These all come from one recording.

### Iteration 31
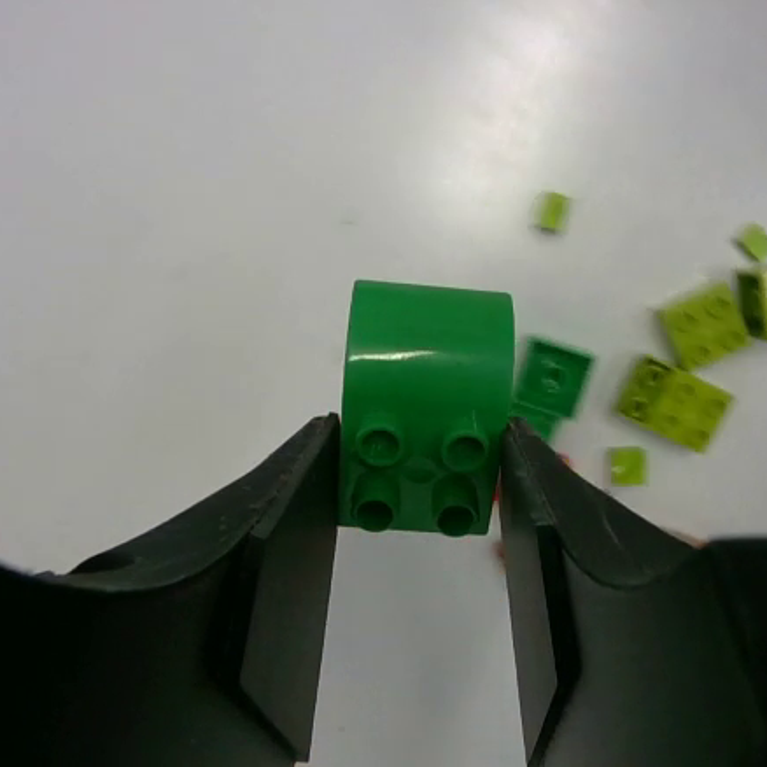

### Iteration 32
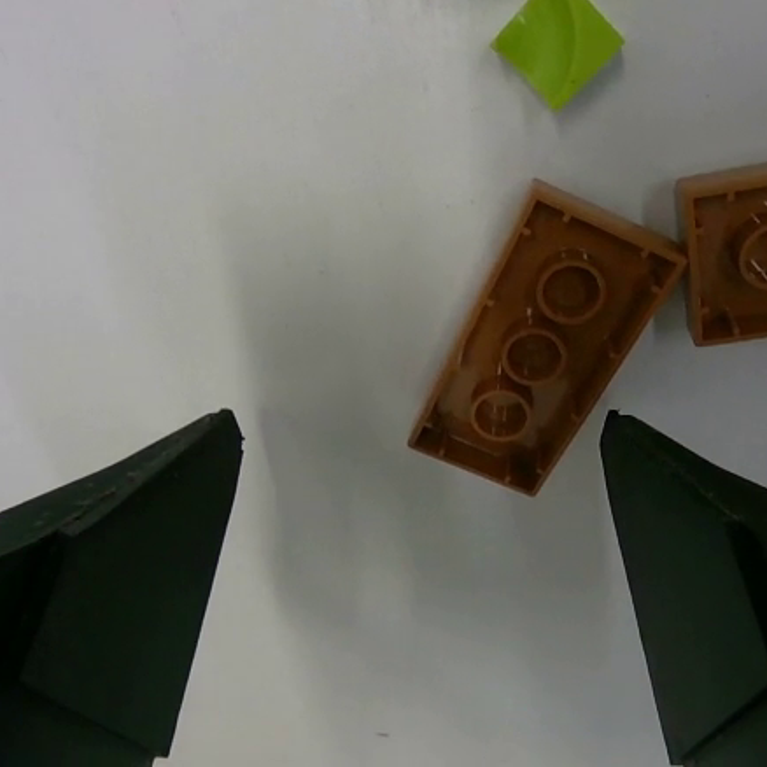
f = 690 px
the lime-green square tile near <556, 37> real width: 1.6 cm
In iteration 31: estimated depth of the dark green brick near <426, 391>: 13.2 cm
